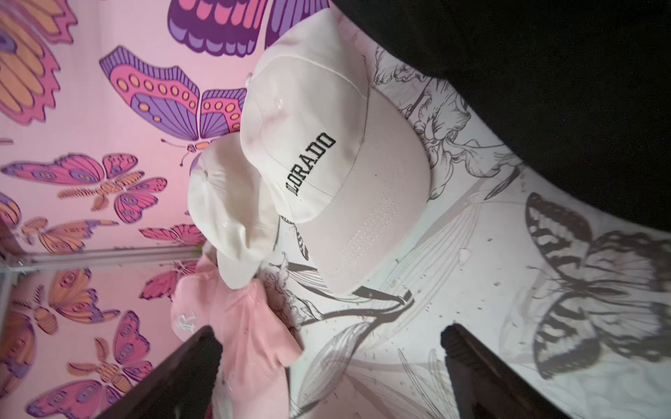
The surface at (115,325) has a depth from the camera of 60 centimetres.
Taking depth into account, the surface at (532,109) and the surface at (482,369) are 10 centimetres apart.
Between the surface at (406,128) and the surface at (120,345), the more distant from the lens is the surface at (120,345).
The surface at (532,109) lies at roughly 11 centimetres from the camera.
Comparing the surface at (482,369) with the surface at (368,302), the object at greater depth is the surface at (368,302).
